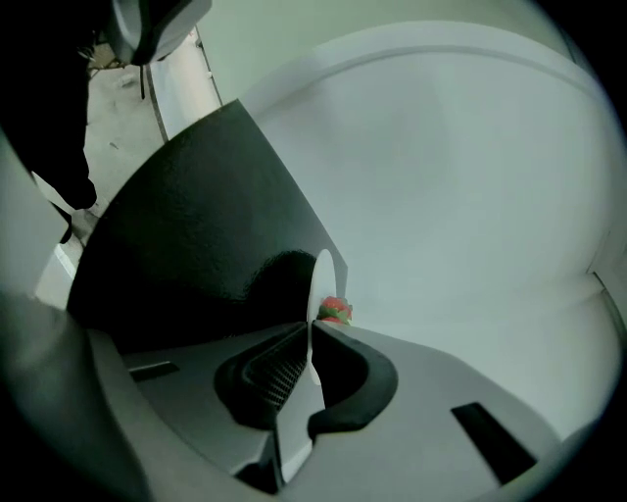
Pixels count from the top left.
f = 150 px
The depth of the surface at x=284, y=156 is 47 centimeters.
The real-world distance between the surface at x=385, y=178 and the surface at x=196, y=221 is approximately 48 centimeters.
The z-distance from the camera to the surface at x=312, y=183 is 50 centimeters.
From the viewpoint of this photo, the surface at x=385, y=178 is 40 centimeters away.
The actual distance between the surface at x=435, y=330 and the surface at x=312, y=183 is close to 77 centimeters.
